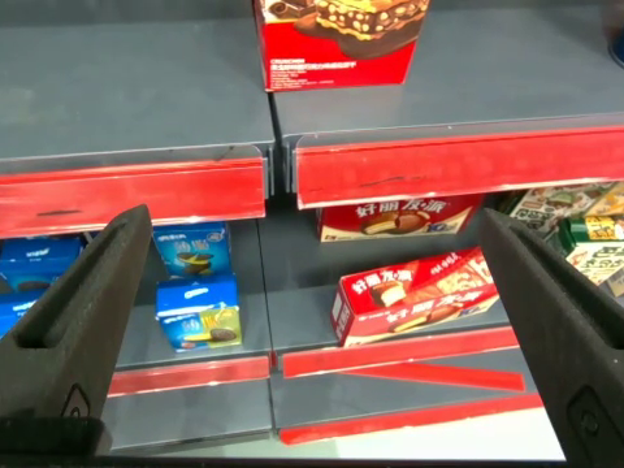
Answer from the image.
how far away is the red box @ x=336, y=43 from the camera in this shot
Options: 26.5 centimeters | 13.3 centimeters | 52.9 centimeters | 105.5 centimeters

26.5 centimeters

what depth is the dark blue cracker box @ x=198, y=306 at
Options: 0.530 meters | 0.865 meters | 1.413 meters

0.530 meters

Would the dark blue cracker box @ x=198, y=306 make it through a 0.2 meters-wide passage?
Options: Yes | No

Yes

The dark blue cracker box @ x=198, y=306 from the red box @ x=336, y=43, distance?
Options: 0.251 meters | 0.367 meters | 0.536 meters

0.367 meters

